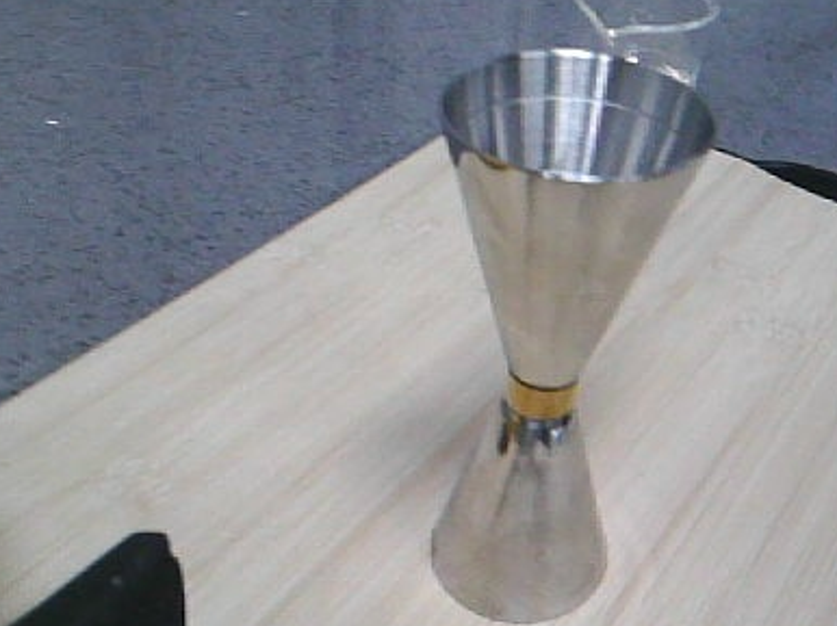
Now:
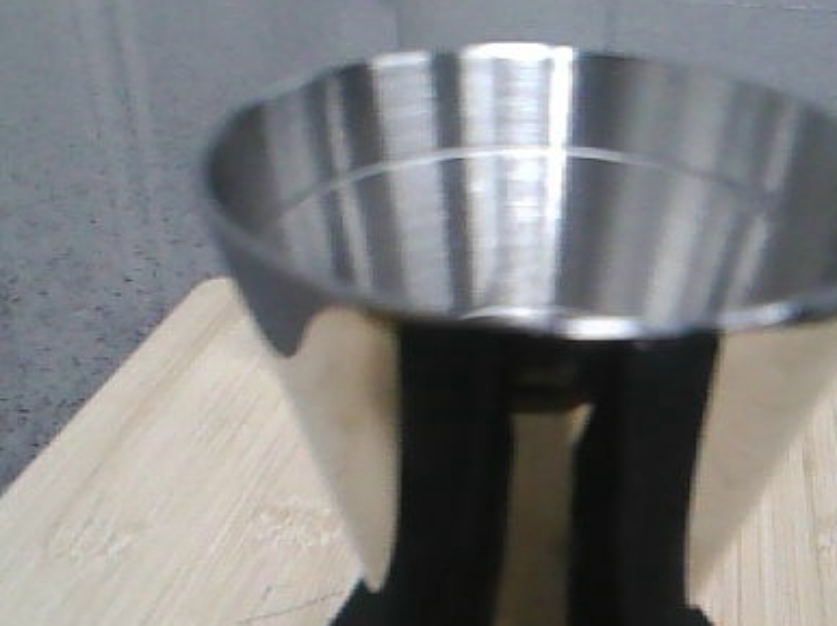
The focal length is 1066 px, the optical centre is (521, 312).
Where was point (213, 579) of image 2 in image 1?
[471, 262]
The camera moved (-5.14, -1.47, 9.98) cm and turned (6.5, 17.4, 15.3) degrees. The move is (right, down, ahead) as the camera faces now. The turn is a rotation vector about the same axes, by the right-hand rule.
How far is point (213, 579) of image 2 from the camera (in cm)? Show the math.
Same point in image 1: (471, 262)
Lens distortion: small
Corrected for the turn = (471, 262) rotated by (-6.5, -17.4, -15.3) degrees = (139, 445)
Shift in y = 445 - 579 = -134 px
Pixels from centre = 445 - 312 = 133 px
Depth = (focal length · move down - pixels from centre · move ahead) / shift = (1066 · (-1.47) - 133 · 9.98) / (-134) = (-1567.02 - 1327.34) / (-134) = -2894.36 / (-134) = 21.6 cm
